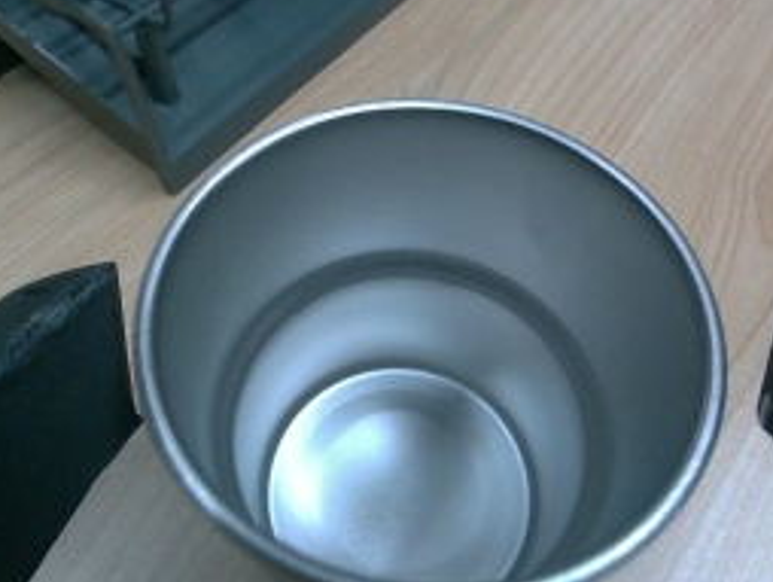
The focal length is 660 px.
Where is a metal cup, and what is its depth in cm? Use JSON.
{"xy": [430, 336], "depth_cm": 15.3}
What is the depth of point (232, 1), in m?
0.229
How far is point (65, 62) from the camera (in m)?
0.199
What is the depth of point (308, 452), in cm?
15.5
